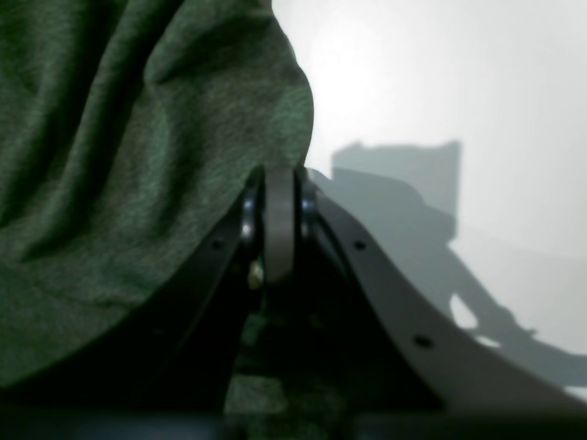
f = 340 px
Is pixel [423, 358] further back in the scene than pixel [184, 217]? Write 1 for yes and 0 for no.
0
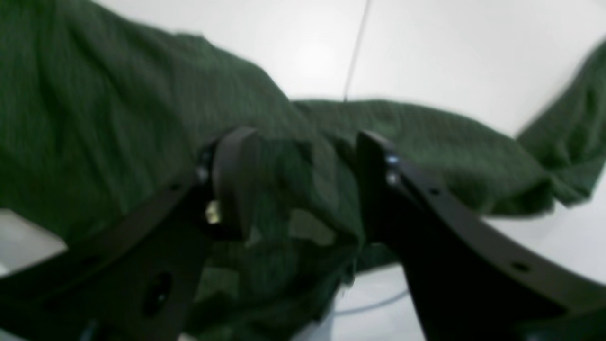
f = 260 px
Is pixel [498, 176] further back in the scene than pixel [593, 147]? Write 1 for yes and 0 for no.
0
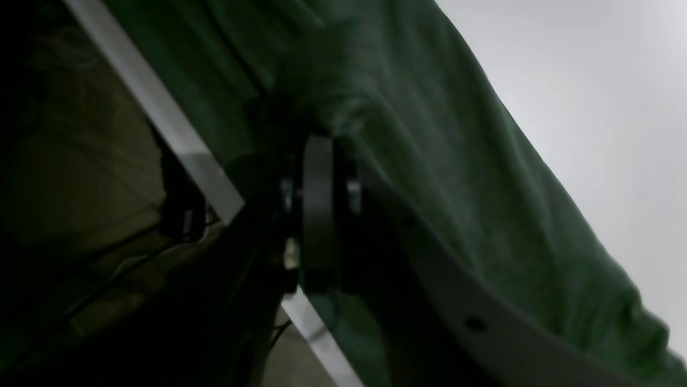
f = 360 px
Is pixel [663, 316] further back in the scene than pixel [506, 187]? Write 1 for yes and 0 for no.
1
